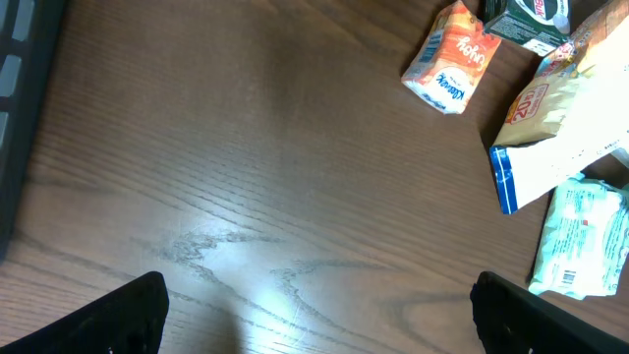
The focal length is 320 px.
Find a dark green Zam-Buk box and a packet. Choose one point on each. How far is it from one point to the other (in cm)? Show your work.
Dark green Zam-Buk box: at (529, 23), depth ~ 23.8 cm
Packet: at (444, 73), depth ~ 24.4 cm
Gap across the image ~ 7.2 cm
Depth gap = 24.4 - 23.8 = 0.6 cm
Straight-line distance = sqrt(gap across the image**2 + depth gap**2) = sqrt(7.2**2 + 0.6**2) = 7.2 cm
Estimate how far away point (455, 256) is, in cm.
31.0
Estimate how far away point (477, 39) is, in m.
0.246
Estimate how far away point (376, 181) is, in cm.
28.9
